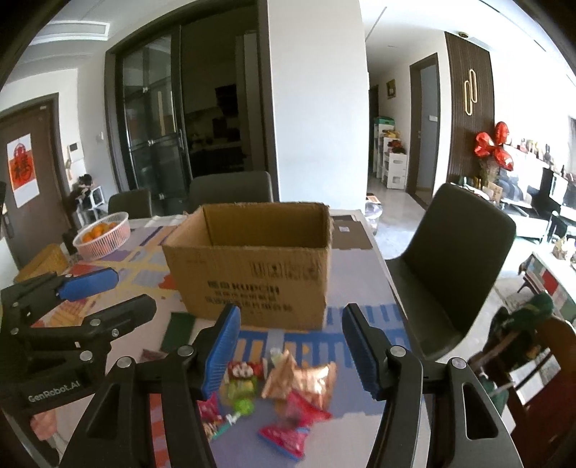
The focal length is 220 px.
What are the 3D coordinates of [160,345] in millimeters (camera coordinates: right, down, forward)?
(-218, 162, 298)

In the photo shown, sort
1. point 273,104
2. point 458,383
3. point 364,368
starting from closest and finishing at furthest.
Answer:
point 458,383 < point 364,368 < point 273,104

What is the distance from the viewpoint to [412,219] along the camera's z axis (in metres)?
2.321

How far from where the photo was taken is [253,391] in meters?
0.229

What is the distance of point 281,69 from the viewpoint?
103.7cm

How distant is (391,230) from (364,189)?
0.907 metres

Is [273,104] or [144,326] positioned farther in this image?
[273,104]

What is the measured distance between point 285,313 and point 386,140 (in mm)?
3807

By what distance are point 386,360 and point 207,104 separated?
13.214 ft

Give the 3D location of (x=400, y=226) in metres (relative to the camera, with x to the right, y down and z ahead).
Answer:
(1.186, -0.236, 2.201)

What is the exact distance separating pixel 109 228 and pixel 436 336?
44.51 inches

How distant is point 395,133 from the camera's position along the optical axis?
3187 mm

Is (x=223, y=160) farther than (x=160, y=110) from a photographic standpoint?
Yes

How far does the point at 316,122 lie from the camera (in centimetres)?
121.3

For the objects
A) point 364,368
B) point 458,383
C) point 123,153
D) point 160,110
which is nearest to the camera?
point 458,383

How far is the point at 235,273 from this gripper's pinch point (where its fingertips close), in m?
0.163

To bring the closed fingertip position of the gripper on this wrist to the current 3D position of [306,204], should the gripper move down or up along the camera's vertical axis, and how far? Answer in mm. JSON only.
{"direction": "up", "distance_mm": 109}

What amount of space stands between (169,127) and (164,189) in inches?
22.06

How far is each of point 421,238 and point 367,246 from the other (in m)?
0.343

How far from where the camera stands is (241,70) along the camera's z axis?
1236 mm

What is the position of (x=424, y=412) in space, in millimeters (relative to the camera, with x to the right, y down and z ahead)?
(171, 212, 186)

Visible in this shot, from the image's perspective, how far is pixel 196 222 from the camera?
1.222ft

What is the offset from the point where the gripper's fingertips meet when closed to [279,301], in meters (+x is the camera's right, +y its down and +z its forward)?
(-0.017, 0.035, 0.163)

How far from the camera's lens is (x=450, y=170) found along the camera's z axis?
72.47 inches

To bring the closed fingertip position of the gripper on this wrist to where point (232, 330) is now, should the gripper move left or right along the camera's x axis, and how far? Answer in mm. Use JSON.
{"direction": "left", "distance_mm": 31}

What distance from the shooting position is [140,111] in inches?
51.26

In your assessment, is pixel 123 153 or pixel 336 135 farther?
pixel 123 153
